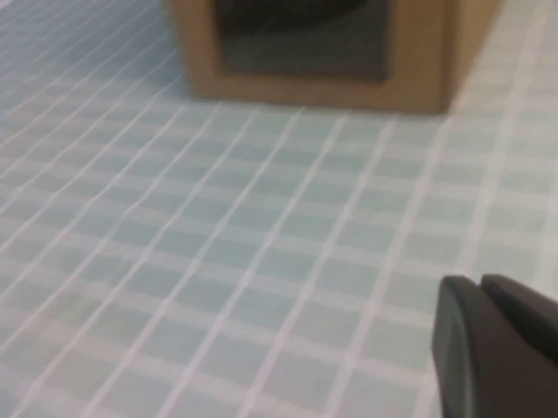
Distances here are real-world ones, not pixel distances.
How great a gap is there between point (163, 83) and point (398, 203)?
1.135 ft

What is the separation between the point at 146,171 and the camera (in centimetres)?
49.6

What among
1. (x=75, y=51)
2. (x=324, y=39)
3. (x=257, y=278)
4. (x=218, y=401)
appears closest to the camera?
(x=218, y=401)

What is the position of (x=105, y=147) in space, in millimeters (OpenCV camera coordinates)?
(-170, -69, 541)

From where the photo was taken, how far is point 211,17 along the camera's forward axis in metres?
0.499

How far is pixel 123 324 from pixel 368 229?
7.48 inches

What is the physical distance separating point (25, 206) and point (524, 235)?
41.9 cm

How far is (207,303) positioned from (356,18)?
0.263 m

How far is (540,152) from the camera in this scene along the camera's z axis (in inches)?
16.96

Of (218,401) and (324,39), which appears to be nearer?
(218,401)

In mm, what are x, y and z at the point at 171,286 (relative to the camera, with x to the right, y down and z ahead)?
(-73, 53, 385)

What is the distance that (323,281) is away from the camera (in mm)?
368

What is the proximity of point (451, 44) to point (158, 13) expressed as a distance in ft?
1.714

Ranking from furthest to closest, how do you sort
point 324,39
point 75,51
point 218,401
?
point 75,51, point 324,39, point 218,401

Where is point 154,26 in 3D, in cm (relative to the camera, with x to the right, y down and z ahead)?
(-16.9, -27.3, 76.7)

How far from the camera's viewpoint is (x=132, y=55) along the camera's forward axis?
2.308ft

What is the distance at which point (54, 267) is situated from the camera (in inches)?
16.61

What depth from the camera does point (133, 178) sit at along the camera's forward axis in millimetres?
492

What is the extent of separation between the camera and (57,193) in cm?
49.2

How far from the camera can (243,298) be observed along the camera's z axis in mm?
368

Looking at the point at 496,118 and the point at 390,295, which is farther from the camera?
the point at 496,118

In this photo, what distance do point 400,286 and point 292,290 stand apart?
0.073m

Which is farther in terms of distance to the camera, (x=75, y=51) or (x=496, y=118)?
(x=75, y=51)
